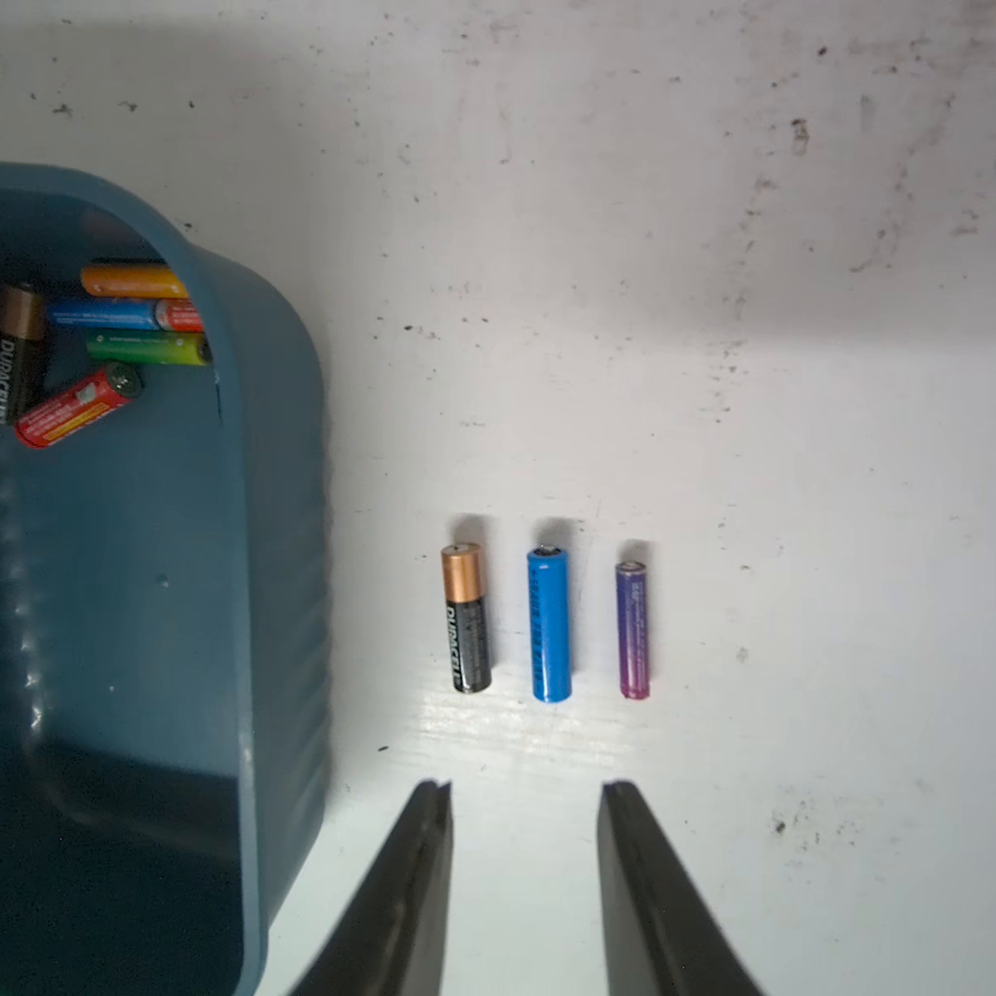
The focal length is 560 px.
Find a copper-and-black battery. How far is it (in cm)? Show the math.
Position in the image: (14, 382)
Edges: (7, 424), (30, 288)
Size in pixels = √((30 − 7)² + (424 − 288)²) = 138 px
Actual size ≈ 4.8 cm
Depth = focal length × actual size ÷ size in pixels = 560 × 4.8 ÷ 138 = 19.5 cm
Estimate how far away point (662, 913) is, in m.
0.065
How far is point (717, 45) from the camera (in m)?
0.157
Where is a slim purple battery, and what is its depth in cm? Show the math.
Position in the image: (628, 572)
Edges: (630, 561), (634, 699)
Size in pixels = √((634 − 630)² + (699 − 561)²) = 138 px
Actual size ≈ 4.5 cm
Depth = focal length × actual size ÷ size in pixels = 560 × 4.5 ÷ 138 = 18.3 cm
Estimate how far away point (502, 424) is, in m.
0.187
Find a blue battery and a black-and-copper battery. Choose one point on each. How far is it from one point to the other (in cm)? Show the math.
Blue battery: pixel (545, 562), depth ≈ 18.1 cm
Black-and-copper battery: pixel (462, 558), depth ≈ 18.5 cm
Difference in the image plane ≈ 2.7 cm
Depth difference = 18.5 − 18.1 = 0.4 cm
Total distance = √(difference in the image plane² + depth difference²) = √(2.7² + 0.4²) = 2.7 cm
